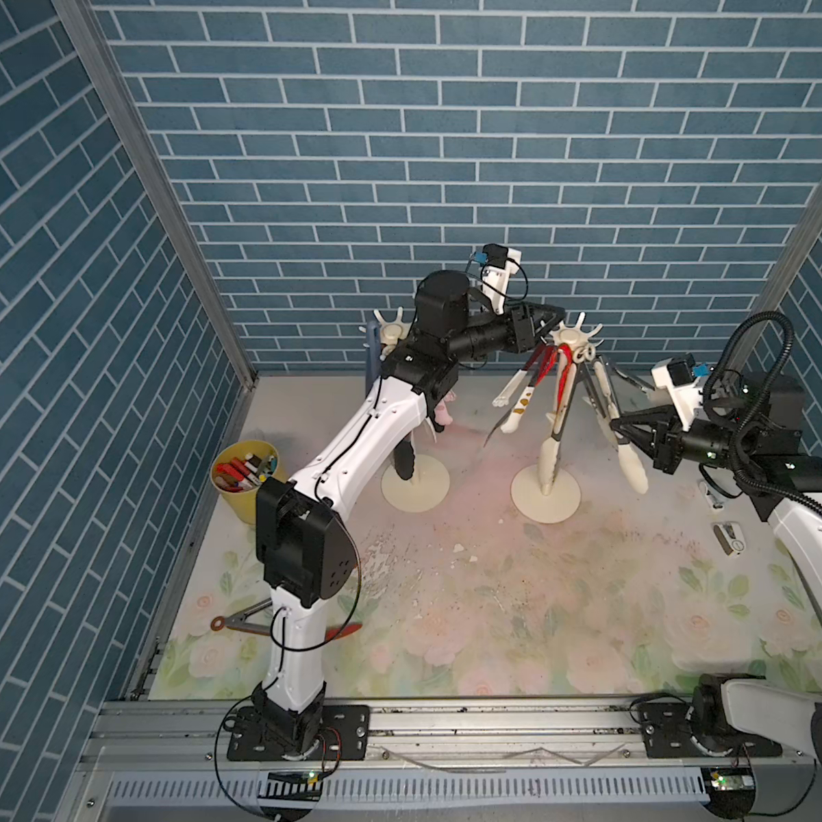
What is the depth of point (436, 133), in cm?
84.3
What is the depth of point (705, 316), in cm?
113.8
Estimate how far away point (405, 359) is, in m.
0.629
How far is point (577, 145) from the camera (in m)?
0.861
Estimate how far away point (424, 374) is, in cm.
61.5
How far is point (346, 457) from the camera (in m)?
0.540
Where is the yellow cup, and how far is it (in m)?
(239, 449), 0.910 m
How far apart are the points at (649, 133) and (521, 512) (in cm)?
70.7
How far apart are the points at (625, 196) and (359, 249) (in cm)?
51.8
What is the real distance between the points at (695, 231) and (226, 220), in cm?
90.9
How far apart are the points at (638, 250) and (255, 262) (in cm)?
77.3
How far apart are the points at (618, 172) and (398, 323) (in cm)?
50.1
